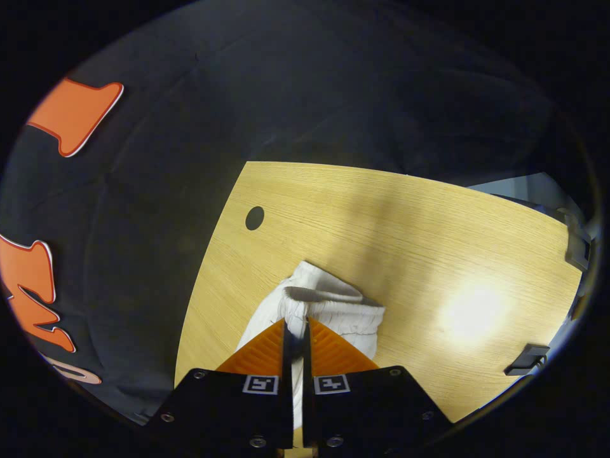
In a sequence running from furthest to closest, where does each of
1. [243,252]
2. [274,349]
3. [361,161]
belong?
1. [361,161]
2. [243,252]
3. [274,349]

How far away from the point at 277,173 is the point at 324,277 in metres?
0.27

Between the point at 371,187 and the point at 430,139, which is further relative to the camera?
the point at 430,139

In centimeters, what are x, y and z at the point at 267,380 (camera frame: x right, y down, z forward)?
(-1.4, 6.8, 5.9)

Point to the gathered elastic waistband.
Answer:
(329,302)

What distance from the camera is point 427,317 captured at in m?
0.19

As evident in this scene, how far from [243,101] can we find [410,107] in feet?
1.55

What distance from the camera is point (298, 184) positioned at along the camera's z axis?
1.234 feet

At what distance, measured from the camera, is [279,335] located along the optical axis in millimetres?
109

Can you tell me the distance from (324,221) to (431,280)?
0.19m

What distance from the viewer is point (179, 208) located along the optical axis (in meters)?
0.35

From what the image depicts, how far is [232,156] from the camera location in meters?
0.43

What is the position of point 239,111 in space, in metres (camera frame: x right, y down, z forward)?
(-0.139, -0.297, 0.364)

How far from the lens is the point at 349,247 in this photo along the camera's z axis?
0.28m

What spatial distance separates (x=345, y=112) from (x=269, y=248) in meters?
0.47

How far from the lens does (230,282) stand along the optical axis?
1.260 feet

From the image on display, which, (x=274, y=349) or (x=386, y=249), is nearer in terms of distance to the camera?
(x=274, y=349)

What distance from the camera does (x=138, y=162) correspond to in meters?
0.24
